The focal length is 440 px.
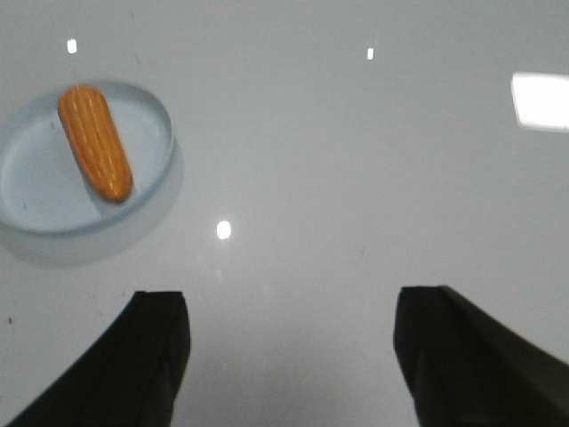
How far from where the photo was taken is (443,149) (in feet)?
1.430

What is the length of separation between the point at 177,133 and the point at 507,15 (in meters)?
0.438

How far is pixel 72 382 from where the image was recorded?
0.264 ft

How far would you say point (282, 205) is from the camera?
1.327 ft

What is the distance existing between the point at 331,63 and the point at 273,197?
0.202m

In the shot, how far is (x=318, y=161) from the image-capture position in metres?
0.433

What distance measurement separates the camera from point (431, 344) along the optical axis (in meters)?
0.092

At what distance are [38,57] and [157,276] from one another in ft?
1.167

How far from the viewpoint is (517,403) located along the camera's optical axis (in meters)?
0.073

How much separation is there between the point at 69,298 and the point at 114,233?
6.5cm

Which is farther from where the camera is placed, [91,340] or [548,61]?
[548,61]

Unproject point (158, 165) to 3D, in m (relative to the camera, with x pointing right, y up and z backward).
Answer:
(-0.122, 0.038, -0.435)

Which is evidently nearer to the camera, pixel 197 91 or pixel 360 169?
pixel 360 169

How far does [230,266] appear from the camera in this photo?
1.215 feet

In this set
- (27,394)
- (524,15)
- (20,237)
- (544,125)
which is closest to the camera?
(27,394)

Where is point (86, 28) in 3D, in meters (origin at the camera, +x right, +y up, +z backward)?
(-0.252, 0.225, -0.571)

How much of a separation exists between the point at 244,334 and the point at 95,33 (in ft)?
1.456

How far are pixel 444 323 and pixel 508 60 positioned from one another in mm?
508

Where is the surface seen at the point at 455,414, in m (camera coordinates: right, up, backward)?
(0.030, -0.037, -0.077)

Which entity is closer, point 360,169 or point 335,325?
point 335,325

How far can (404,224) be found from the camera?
0.387m

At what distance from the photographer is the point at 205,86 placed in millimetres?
503

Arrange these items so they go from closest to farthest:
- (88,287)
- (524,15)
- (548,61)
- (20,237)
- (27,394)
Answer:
(27,394)
(88,287)
(20,237)
(548,61)
(524,15)
